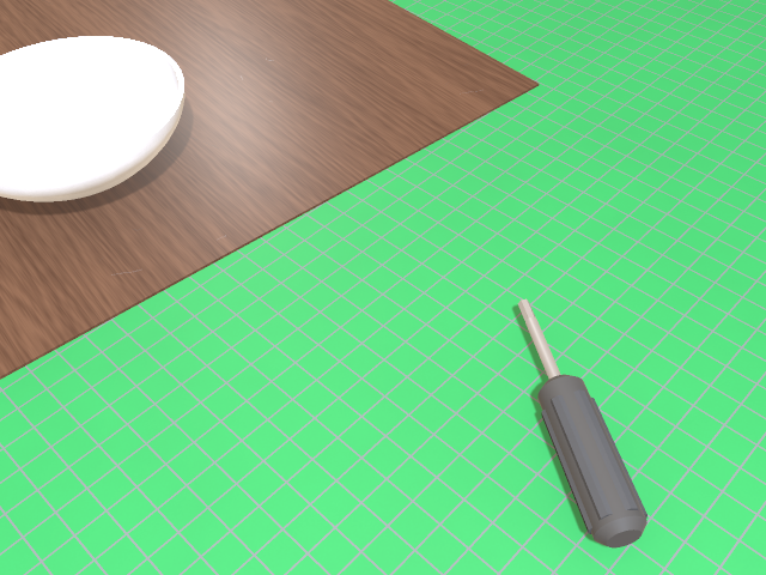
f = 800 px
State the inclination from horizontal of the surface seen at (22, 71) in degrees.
~64°
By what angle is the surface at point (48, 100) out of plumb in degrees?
~48°
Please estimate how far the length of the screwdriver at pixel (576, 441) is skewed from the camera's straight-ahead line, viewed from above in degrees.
~9°
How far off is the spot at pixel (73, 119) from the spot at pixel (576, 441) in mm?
~305 millimeters
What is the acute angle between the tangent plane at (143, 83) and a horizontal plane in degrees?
~50°
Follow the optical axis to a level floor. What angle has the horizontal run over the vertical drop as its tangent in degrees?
~43°
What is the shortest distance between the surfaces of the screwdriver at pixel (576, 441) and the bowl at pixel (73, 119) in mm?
~176 millimeters
